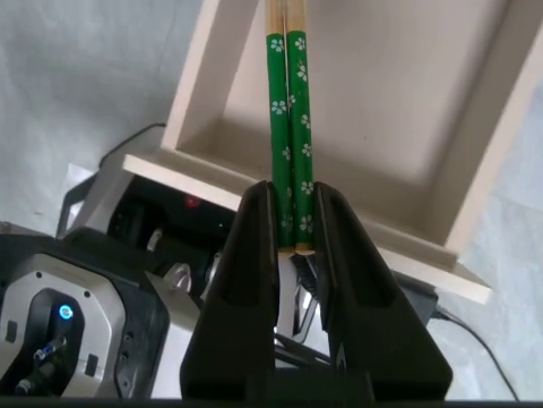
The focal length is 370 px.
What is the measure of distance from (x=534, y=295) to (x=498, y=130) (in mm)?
667

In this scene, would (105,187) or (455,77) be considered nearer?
(455,77)

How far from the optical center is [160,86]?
0.915 meters

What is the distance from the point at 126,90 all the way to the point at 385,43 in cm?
69.0

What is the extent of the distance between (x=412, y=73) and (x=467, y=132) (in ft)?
0.357

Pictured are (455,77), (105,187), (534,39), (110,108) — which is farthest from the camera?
(110,108)

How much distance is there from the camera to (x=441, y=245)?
389 millimetres

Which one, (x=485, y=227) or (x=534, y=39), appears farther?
(x=485, y=227)

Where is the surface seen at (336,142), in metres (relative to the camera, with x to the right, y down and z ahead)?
(0.091, -0.086, 0.517)

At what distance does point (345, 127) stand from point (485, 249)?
21.56 inches

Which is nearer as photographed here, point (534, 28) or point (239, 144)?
point (534, 28)

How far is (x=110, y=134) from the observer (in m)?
0.954

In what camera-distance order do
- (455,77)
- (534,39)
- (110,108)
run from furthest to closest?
(110,108)
(455,77)
(534,39)

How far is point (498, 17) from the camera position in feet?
1.503

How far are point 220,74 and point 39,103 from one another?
30.13 inches

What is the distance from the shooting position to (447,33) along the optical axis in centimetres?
47.3

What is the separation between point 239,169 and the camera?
1.427 ft

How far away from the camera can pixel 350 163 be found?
1.703 feet

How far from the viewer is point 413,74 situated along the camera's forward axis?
488 millimetres

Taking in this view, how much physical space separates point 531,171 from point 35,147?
122.3 cm

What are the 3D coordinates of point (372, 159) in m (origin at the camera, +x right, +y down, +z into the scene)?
(0.140, -0.062, 0.515)

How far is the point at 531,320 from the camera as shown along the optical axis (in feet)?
2.777

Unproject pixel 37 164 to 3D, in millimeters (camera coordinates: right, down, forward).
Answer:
(-643, -108, 1000)
